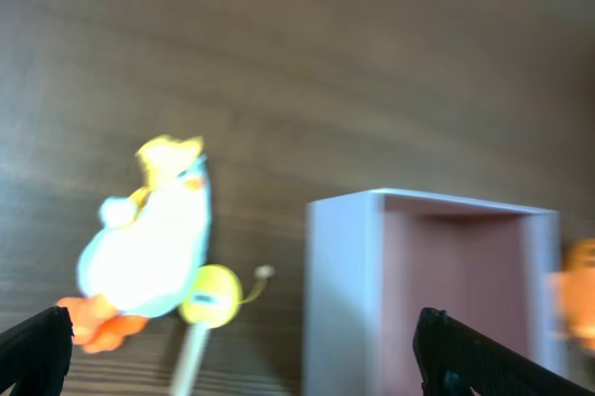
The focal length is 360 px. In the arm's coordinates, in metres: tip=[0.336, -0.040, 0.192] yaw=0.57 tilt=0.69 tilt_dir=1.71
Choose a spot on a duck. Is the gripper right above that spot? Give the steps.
Duck: at (142, 257)
Where the gripper would land: (170, 284)
Gap right in the image ≈ -0.018 m
Gap up in the image ≈ 0.016 m
Image right, in the arm's axes = (cos(yaw), sin(yaw)) = (cos(0.57), sin(0.57)) = (0.842, 0.540)
Image up, in the arm's axes = (-sin(yaw), cos(yaw)) = (-0.540, 0.842)
Move = gap right × image right + gap up × image up = -0.018 × (0.842, 0.540) + 0.016 × (-0.540, 0.842) = (-0.024, 0.004) m
Target = tip + move = (0.336, -0.040) + (-0.024, 0.004) = (0.312, -0.036) m
Length of the move = √((-0.024)² + 0.004²) = 0.024 m
Lined up (within 0.02 m)? 0.024 ≥ 0.02, so no
